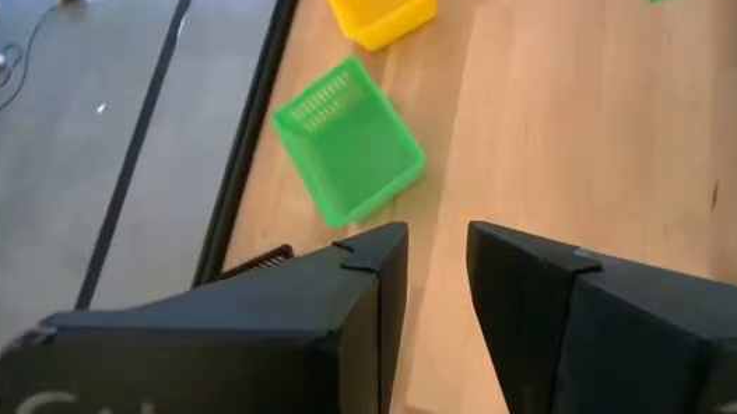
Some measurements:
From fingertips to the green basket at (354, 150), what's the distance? I estimate 39.7 cm.
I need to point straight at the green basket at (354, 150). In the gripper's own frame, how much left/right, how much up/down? You'd move 5.8 cm left and 9.9 cm down.
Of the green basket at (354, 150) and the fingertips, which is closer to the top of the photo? The green basket at (354, 150) is nearer the top of the photo than the fingertips.
